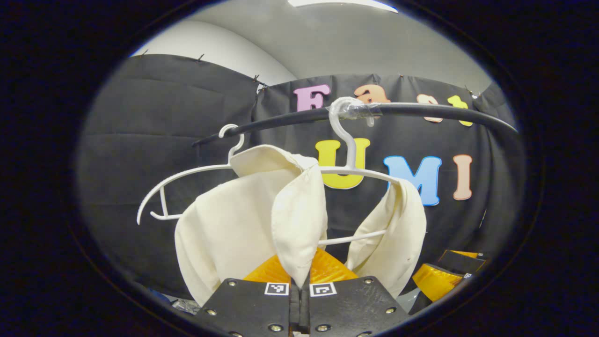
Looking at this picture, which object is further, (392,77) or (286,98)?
(286,98)

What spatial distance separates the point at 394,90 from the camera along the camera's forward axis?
0.664 metres

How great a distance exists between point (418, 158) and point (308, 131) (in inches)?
27.99

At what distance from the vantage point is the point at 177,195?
630 mm

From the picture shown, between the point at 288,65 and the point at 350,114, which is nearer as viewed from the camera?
the point at 350,114

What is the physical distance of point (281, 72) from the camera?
6.830 ft

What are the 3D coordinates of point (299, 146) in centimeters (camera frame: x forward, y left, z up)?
(97.5, 0.2, 18.7)

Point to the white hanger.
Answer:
(349, 169)

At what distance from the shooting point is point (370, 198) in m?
0.720

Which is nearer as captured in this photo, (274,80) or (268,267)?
(268,267)

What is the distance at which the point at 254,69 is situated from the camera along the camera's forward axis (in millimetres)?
1538

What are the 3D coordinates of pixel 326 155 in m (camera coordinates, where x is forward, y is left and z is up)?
(0.884, -0.161, 0.107)

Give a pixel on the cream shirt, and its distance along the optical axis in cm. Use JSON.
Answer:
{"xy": [261, 210], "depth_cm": 13.8}

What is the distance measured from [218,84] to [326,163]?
1.046 metres

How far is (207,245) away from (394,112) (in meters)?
0.247

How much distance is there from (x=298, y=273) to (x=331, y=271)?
2.4cm

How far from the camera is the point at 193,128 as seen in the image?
2.333 ft

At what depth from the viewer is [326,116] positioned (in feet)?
0.523

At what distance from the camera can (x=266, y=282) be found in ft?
0.241
